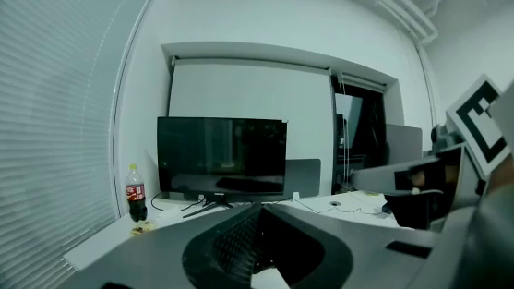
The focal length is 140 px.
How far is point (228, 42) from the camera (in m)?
0.876
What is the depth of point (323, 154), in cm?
104.6
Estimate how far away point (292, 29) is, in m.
0.944
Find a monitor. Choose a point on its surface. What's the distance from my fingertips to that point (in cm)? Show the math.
Where the fingertips would meet: at (270, 196), depth ≈ 11.0 cm
Monitor: at (222, 156), depth ≈ 62.4 cm
Forward = object depth - fingertip depth = 62.4 - 11.0 = 51.4 cm
Right of the fingertips ≈ -18.2 cm
Down from the fingertips ≈ 5.8 cm
Straight-line distance = √(forward² + right² + down²) = √(51.4² + (-18.2)² + 5.8²) = 54.8 cm
